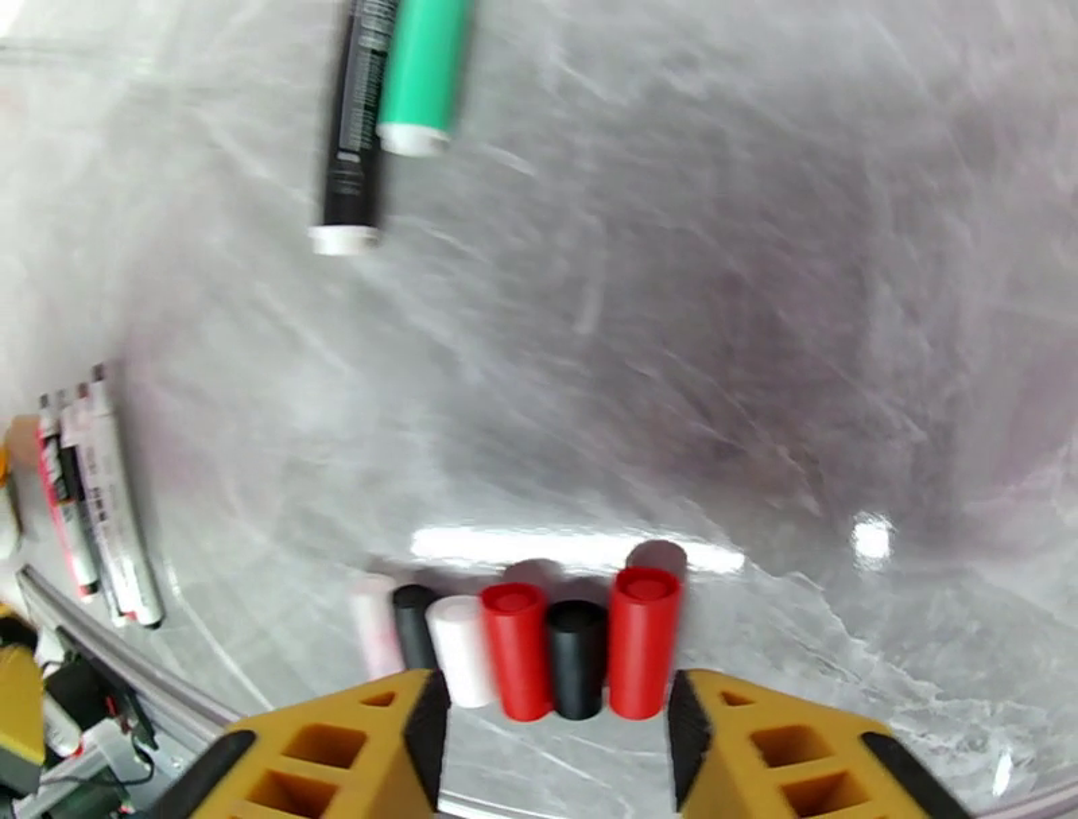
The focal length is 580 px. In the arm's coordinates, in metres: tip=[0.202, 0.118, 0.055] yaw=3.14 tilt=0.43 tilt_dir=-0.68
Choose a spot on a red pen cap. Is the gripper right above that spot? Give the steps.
Red pen cap: pixel (646, 598)
Spot straight below the gripper: (620, 597)
Gap right in the picture ≈ 0.006 m
Gap up in the picture ≈ 0.001 m
Picture right, in the arm's axes = (cos(yaw), sin(yaw)) = (cos(3.14), sin(3.14)) = (-1.000, 0.002)
Picture up, in the arm's axes = (-sin(yaw), cos(yaw)) = (-0.002, -1.000)
Move = gap right × picture right + gap up × picture up = 0.006 × (-1.000, 0.002) + 0.001 × (-0.002, -1.000) = (-0.006, -0.001) m
Target = tip + move = (0.202, 0.118) + (-0.006, -0.001) = (0.196, 0.117) m
Length of the move = √((-0.006)² + (-0.001)²) = 0.006 m
Lined up (within 0.02 m)? 0.006 < 0.02, so yes
